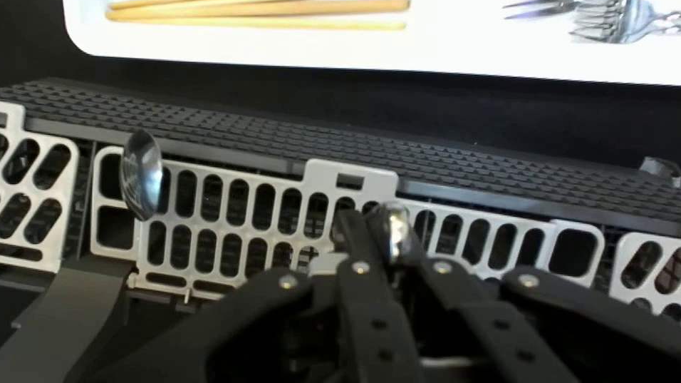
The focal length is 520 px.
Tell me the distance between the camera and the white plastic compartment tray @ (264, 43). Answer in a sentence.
It's 0.340 m away.

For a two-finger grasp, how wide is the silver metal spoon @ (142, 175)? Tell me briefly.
About 0.017 m, judging by the image.

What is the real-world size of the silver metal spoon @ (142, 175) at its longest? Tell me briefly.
Around 0.038 m, longest side.

